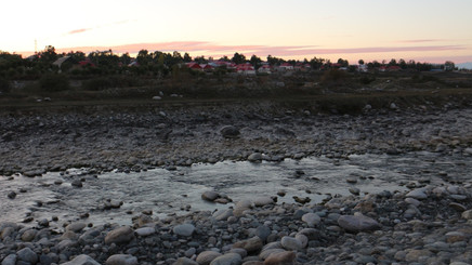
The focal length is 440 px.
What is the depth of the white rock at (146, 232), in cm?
682.8
